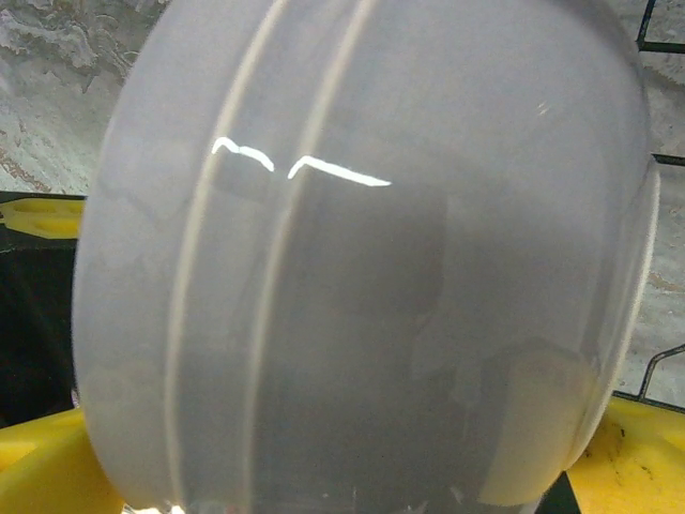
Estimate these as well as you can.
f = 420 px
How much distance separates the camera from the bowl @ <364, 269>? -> 53 mm
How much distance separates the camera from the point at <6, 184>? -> 273 mm
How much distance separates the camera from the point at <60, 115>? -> 253 mm
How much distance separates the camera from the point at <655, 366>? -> 180 mm
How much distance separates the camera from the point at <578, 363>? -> 61 mm
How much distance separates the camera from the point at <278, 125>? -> 52 mm
